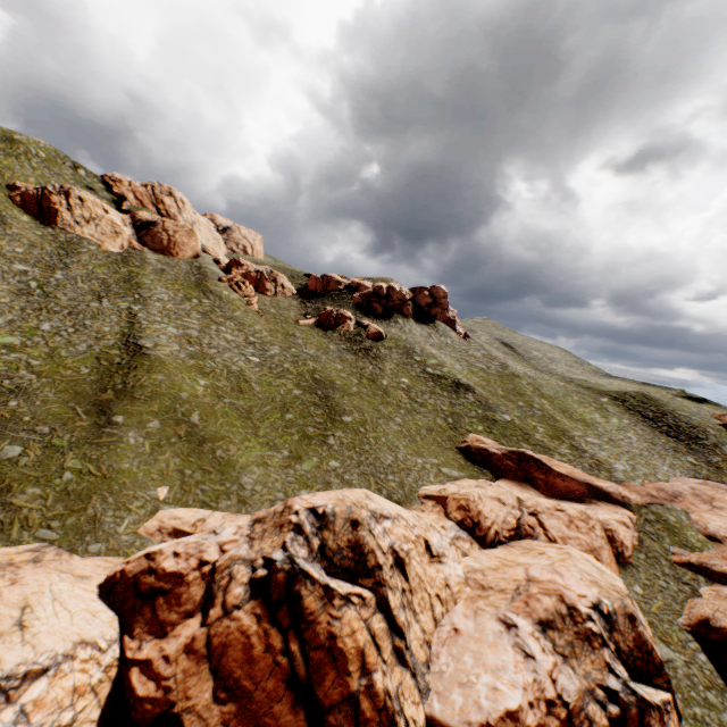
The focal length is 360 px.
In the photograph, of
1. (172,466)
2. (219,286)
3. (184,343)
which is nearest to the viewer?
(172,466)

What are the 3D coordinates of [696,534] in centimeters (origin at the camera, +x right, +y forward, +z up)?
(3310, 3609, -1698)

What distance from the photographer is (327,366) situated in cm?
4966

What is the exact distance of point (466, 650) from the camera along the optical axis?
1972 cm

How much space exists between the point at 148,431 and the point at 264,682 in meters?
21.2

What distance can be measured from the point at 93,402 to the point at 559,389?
66.5m

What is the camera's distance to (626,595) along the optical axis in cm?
2245

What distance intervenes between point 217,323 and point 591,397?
6281 centimetres

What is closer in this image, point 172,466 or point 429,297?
point 172,466

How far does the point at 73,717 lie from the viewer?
1370 centimetres

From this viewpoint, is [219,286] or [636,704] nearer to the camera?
[636,704]

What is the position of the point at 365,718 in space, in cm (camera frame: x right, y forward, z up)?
(7, 1599, -1562)

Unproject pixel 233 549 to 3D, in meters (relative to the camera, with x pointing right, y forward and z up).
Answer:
(-7.01, 19.58, -10.00)

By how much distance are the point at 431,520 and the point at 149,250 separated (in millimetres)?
58360

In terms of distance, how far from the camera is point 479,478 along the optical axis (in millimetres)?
38094

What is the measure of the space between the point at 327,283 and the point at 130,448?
1985 inches

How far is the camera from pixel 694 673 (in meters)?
24.2

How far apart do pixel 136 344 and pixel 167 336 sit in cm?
365

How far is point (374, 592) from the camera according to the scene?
1886 centimetres

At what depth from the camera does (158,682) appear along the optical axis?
49.8 feet

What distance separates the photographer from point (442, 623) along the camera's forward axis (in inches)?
846

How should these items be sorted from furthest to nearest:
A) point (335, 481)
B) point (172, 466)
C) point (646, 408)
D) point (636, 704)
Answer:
point (646, 408) → point (335, 481) → point (172, 466) → point (636, 704)
